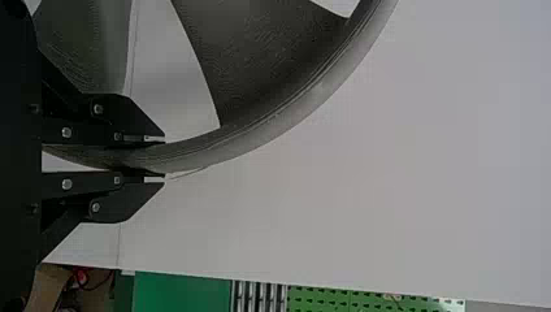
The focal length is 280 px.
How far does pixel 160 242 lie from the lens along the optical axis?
39.8cm

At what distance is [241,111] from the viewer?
0.145 m

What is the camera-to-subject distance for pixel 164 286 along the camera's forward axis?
49.9 centimetres

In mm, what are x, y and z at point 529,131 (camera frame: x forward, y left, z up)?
(365, -333, 35)

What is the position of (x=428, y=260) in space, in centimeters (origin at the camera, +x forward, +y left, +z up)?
(37.3, -20.3, -13.7)

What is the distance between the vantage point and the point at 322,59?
0.117 metres

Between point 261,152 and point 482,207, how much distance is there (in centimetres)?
30.4

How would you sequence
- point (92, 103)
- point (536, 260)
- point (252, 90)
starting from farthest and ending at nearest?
point (536, 260), point (252, 90), point (92, 103)

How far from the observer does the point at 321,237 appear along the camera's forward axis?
0.383m

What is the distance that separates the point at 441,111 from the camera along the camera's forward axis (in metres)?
0.374

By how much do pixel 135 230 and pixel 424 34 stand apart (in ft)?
1.594

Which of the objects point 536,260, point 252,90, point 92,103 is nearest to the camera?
point 92,103

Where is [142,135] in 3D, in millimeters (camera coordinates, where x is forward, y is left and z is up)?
(135, 65, 11)

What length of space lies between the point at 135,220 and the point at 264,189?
0.629ft

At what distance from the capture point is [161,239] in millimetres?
398

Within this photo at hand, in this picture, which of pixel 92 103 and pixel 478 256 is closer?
pixel 92 103

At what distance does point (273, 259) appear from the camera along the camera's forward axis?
0.387 metres

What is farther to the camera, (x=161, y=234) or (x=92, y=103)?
(x=161, y=234)

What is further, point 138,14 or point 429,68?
point 138,14

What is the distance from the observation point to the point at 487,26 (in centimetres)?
37.0

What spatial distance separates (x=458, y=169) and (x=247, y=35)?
35.2 centimetres

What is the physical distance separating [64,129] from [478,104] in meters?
0.443

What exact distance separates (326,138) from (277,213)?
0.406 ft
